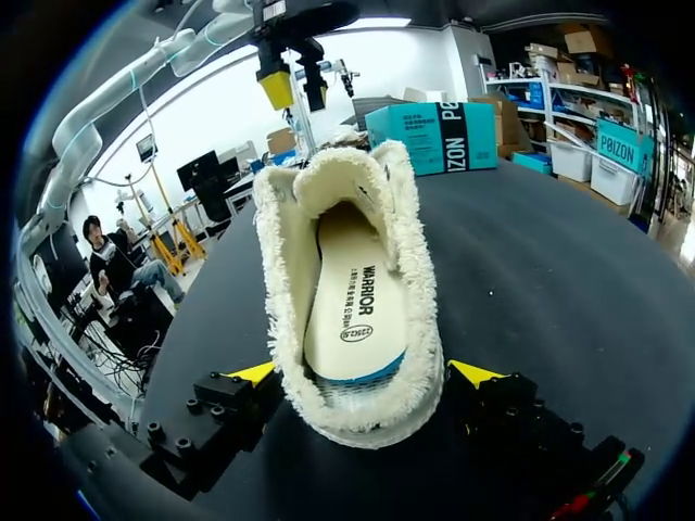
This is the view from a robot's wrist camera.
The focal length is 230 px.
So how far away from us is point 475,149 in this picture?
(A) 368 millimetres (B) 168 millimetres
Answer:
A
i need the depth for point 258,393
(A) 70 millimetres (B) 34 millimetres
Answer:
A
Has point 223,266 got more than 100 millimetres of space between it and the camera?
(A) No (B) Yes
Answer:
B
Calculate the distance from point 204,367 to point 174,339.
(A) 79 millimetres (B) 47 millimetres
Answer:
A
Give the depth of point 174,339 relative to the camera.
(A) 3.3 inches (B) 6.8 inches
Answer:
B
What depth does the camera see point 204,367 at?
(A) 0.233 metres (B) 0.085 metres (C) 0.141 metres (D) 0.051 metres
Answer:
C
